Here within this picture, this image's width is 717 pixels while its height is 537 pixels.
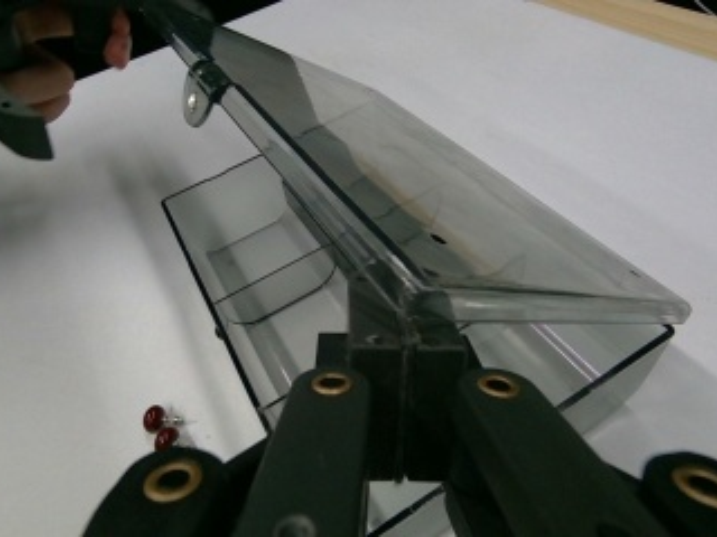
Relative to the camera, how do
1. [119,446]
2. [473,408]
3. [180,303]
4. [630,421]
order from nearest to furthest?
[473,408] → [630,421] → [119,446] → [180,303]

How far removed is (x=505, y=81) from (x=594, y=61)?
6.3 cm

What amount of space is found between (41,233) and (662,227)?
35.8 centimetres

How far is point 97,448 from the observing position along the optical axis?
0.201 m

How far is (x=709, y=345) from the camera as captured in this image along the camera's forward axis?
0.195 m

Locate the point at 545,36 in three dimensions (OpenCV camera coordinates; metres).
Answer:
(0.142, -0.177, 0.376)

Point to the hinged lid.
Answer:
(447, 213)

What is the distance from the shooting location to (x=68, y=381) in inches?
8.91

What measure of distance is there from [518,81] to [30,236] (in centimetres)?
34.5

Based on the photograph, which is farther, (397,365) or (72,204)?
(72,204)

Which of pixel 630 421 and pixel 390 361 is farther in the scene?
pixel 630 421

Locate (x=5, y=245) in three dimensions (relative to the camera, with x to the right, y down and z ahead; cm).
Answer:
(-23.0, -1.5, 30.6)

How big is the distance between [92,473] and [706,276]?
0.272 m

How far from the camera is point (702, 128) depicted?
0.919ft

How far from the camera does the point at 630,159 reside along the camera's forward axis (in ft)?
0.891

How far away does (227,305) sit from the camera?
24.0 centimetres

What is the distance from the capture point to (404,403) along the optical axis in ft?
0.249

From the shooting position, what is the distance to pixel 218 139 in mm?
348
